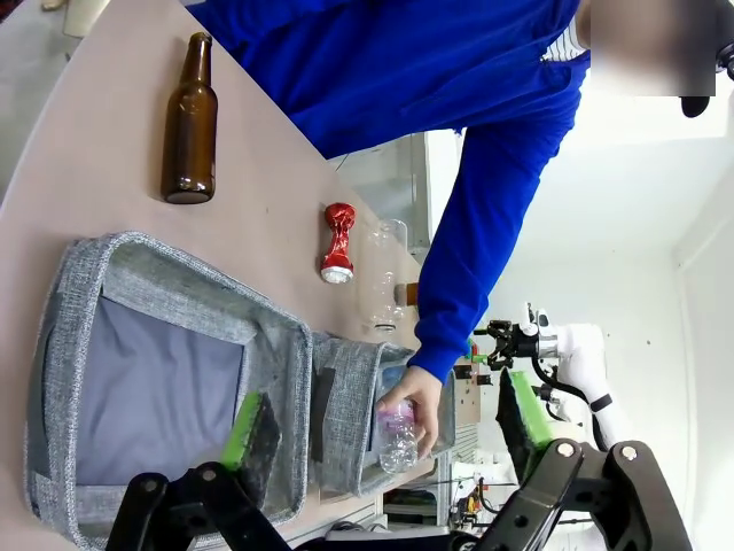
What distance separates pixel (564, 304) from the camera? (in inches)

138.4 in

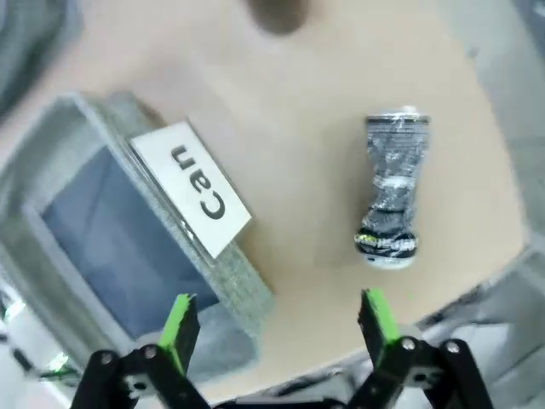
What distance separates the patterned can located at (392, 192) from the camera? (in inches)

9.4 in

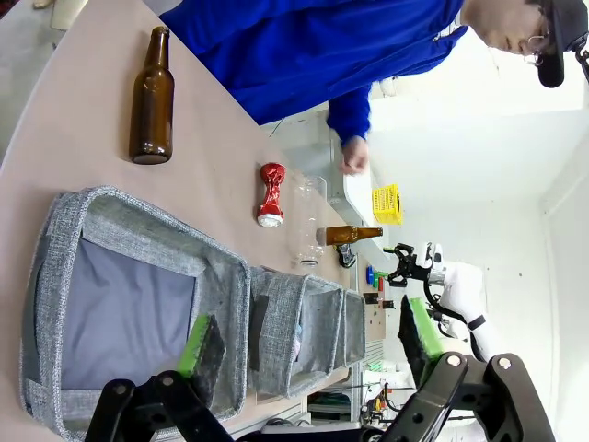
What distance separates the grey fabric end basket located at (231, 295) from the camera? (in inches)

18.3 in

